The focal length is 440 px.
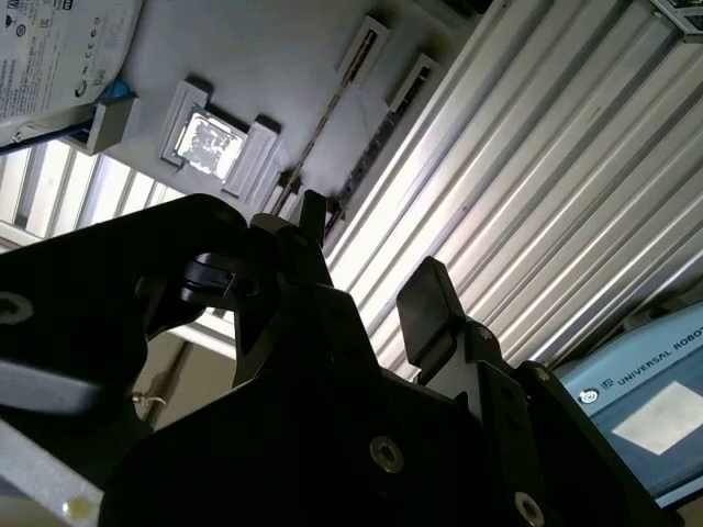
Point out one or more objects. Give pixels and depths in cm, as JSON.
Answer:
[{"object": "silver chip", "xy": [203, 143], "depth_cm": 27.2}, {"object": "ram", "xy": [330, 109], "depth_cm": 27.4}]

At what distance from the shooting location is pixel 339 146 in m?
0.286

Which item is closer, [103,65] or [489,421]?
[489,421]

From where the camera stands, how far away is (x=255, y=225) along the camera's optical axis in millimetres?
119

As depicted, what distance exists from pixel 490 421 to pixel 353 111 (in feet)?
0.763

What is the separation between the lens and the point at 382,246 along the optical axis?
1.082 ft

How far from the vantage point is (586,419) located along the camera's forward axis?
101mm

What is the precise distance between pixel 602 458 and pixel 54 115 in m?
0.265

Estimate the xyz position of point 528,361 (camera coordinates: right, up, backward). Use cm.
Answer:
(4.9, -2.7, -11.9)

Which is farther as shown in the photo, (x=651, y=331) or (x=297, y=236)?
(x=651, y=331)

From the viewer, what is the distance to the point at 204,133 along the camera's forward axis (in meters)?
0.269

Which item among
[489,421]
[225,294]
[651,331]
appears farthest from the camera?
[651,331]

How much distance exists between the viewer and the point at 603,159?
0.298 m

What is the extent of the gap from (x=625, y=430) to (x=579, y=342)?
3.55 inches

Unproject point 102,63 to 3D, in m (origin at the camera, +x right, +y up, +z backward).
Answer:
(-0.134, 0.108, -0.232)

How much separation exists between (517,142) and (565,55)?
57 mm

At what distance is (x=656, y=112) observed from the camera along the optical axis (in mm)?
282

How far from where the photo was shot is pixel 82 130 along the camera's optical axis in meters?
0.248
